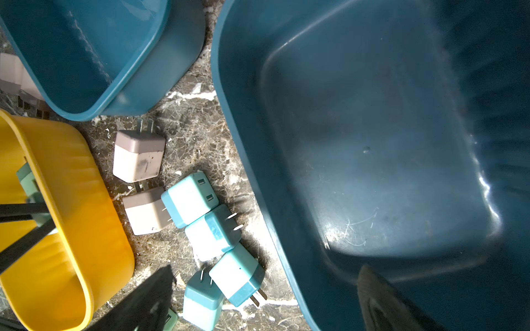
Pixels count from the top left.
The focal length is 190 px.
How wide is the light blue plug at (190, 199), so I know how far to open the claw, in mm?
50
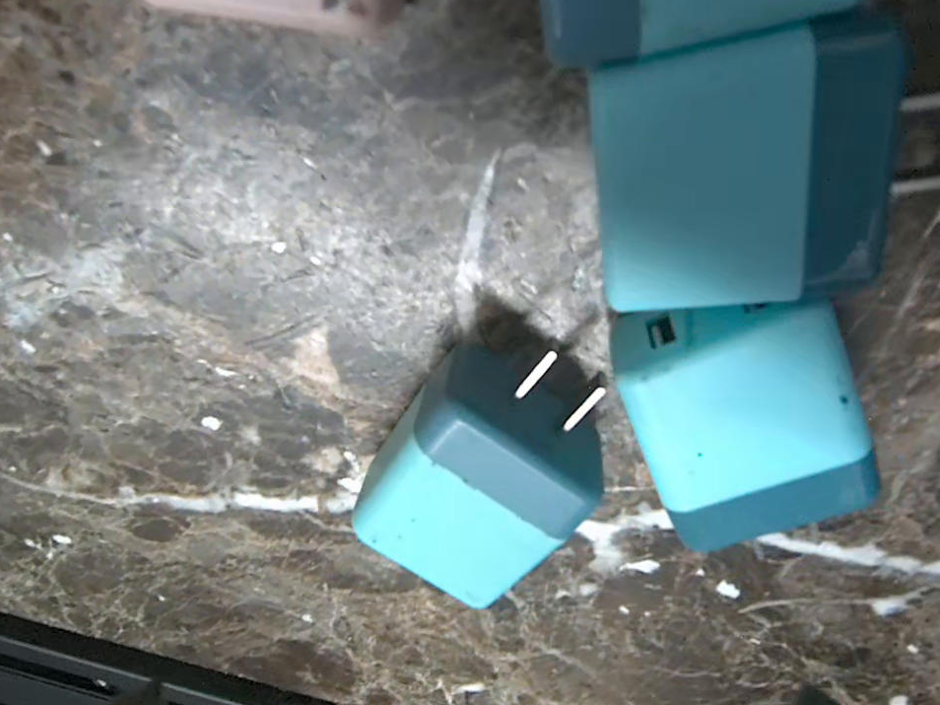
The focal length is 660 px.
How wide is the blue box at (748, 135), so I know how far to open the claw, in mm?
45
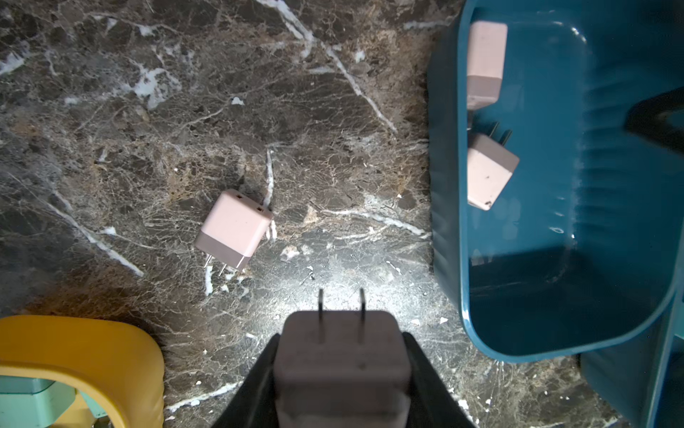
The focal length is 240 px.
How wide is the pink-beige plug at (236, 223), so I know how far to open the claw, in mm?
40
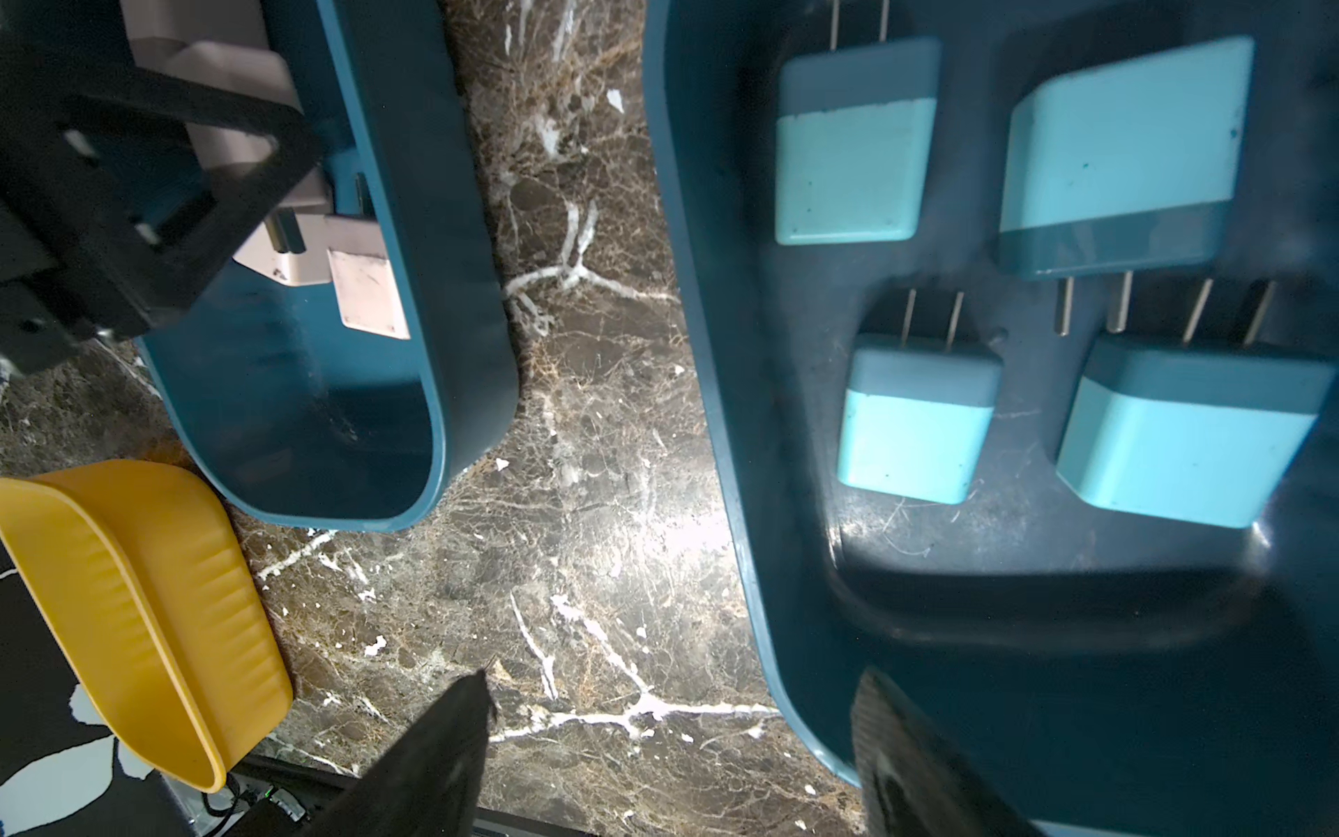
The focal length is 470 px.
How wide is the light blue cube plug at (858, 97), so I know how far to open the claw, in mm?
41
